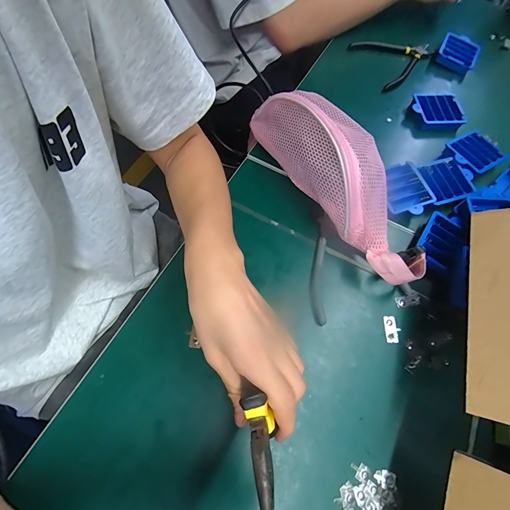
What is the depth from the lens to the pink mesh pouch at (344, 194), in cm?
36.5
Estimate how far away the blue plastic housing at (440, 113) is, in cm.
46.3
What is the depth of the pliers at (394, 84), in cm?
51.2
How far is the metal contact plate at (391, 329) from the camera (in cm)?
33.1
